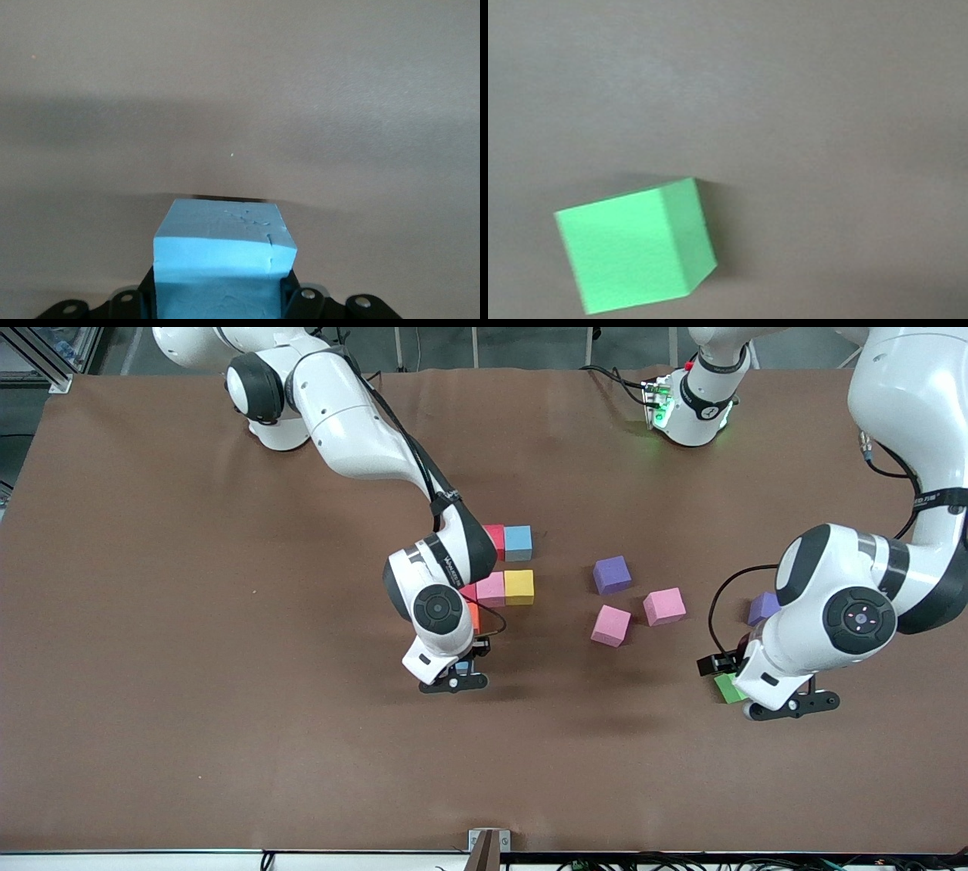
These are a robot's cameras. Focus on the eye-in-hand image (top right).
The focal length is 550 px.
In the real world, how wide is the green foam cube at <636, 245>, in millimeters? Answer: Looks like 81 millimeters.
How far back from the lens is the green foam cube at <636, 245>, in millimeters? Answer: 292 millimeters.
